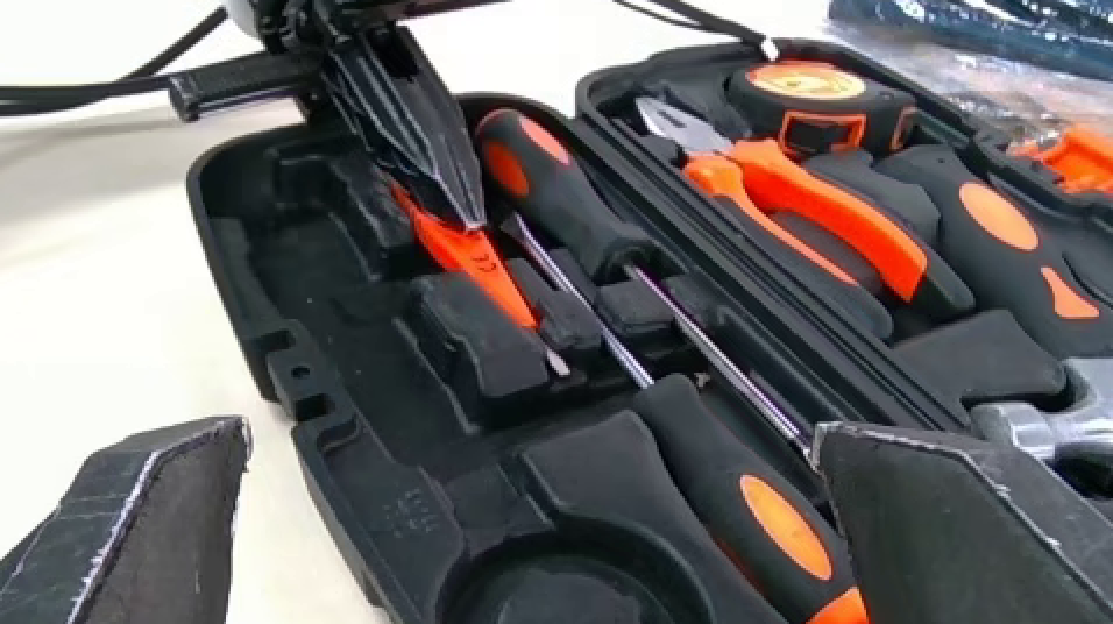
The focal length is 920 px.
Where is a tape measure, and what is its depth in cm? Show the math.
Position in the image: (813, 105)
Opposite edges: (739, 109), (913, 109)
Size in the image = 913 - 739 = 174 px
Physical size ~ 6.7 cm
Distance = focal length * physical size / size in the image = 920 * 6.7 / 174 = 35.4 cm
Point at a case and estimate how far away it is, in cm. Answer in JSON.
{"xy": [497, 494], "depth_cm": 22.0}
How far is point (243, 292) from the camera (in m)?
0.256
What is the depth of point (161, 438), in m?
0.084
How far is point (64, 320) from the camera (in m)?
0.280
